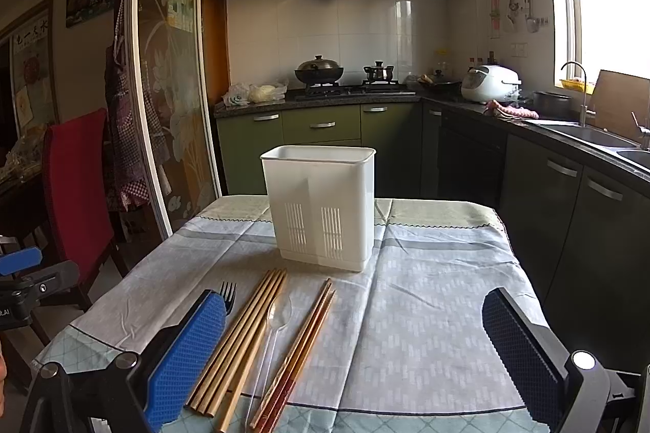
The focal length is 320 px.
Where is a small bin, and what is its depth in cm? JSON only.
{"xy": [319, 189], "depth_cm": 38.8}
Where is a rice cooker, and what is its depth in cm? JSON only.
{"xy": [484, 83], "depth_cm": 145.4}
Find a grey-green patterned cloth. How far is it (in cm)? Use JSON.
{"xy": [404, 423], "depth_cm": 22.3}
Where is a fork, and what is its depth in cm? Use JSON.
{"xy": [228, 289], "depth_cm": 40.1}
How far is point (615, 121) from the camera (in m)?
0.95
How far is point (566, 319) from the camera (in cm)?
81.3
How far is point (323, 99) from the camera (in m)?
1.79
